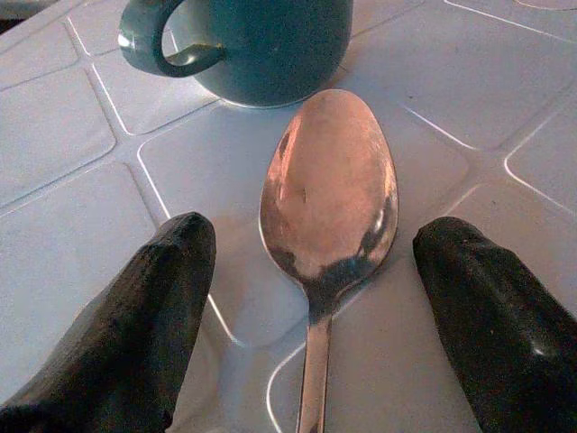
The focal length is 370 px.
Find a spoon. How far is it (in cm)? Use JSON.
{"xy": [329, 202], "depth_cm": 11.0}
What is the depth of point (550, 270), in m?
0.101
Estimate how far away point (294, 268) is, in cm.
10.4
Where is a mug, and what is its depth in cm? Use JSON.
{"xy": [261, 53], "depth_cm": 13.4}
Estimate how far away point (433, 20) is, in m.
0.193
